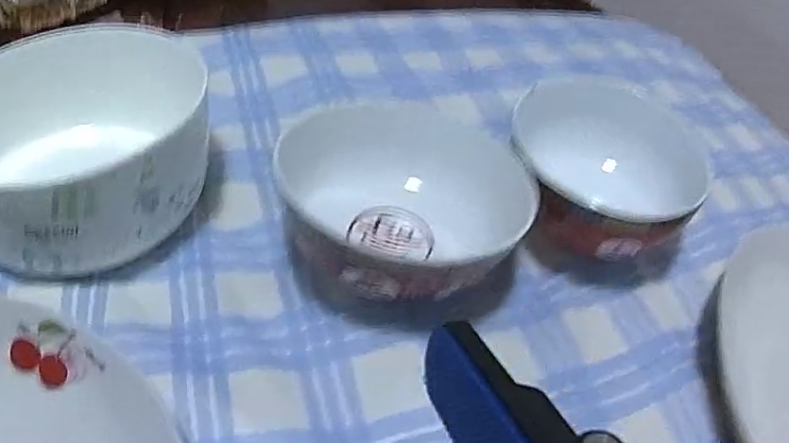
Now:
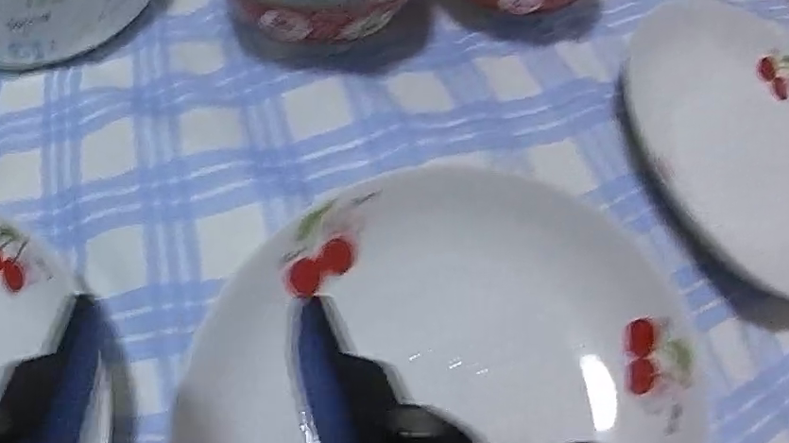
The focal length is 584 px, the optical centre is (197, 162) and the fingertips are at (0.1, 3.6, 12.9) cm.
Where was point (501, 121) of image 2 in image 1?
[589, 391]
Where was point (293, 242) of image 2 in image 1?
out of view
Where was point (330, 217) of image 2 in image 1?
out of view
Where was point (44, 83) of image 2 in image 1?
[61, 301]
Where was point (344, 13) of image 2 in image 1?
[442, 278]
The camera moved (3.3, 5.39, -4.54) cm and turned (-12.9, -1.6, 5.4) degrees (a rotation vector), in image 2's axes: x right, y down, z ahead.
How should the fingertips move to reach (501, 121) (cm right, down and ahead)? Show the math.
Match in image 1: (589, 391)
Lens distortion: too large to triangulate
Estimated depth ≈ 24.1 cm
Right of the camera ≈ 13.9 cm
Down from the camera ≈ -1.9 cm
From the fingertips = (right, down, depth) - fingertips = (13.9, -1.9, 24.1) - (0.1, 3.6, 12.9) = (13.8, -5.5, 11.2) cm
Would closing now pinch that exact spot? no
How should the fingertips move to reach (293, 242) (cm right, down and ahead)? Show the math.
Match in image 1: out of view, so can't triangulate
Estimated depth ≈ 20.6 cm
Right of the camera = (x - centre x) × depth / focal length = (293 - 197) × 20.6 / 584 = 3.4 cm
Down from the camera = (y - centre y) × depth / focal length = (242 - 162) × 20.6 / 584 = 2.8 cm
From the fingertips = (right, down, depth) - fingertips = (3.4, 2.8, 20.6) - (0.1, 3.6, 12.9) = (3.3, -0.8, 7.7) cm
Would closing now pinch that exact spot? no
